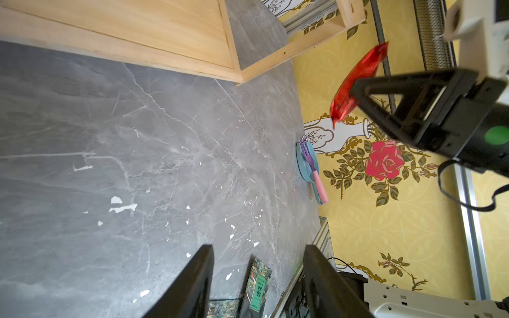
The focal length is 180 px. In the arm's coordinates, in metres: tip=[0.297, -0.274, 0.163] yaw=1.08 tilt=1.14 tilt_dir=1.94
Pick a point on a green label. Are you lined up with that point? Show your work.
Green label: at (255, 305)
Where the gripper would land, going straight down: (131, 233)
Gap right in the picture: about 0.208 m
Gap up in the picture: about -0.127 m
Picture right, in the arm's axes = (cos(yaw), sin(yaw)) = (cos(1.08), sin(1.08)) = (0.471, 0.882)
Picture up, in the arm's axes = (-sin(yaw), cos(yaw)) = (-0.882, 0.471)
Move = gap right * picture right + gap up * picture up = 0.208 * (0.471, 0.882) + (-0.127) * (-0.882, 0.471) = (0.210, 0.124) m
New position = tip + move = (0.297, -0.274) + (0.210, 0.124) = (0.507, -0.150) m
Distance to move = sqrt(0.210^2 + 0.124^2) = 0.244 m
Lined up (within 0.02 m)? 0.244 >= 0.02, so no
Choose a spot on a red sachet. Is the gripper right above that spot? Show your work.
Red sachet: at (343, 104)
Where the gripper would land, going straight down: (131, 233)
Gap right in the picture: about 0.124 m
Gap up in the picture: about 0.133 m
Picture right, in the arm's axes = (cos(yaw), sin(yaw)) = (cos(1.08), sin(1.08)) = (0.471, 0.882)
Picture up, in the arm's axes = (-sin(yaw), cos(yaw)) = (-0.882, 0.471)
Move = gap right * picture right + gap up * picture up = 0.124 * (0.471, 0.882) + 0.133 * (-0.882, 0.471) = (-0.059, 0.172) m
New position = tip + move = (0.297, -0.274) + (-0.059, 0.172) = (0.238, -0.102) m
Distance to move = sqrt((-0.059)^2 + 0.172^2) = 0.182 m
Lined up (within 0.02 m)? 0.182 >= 0.02, so no
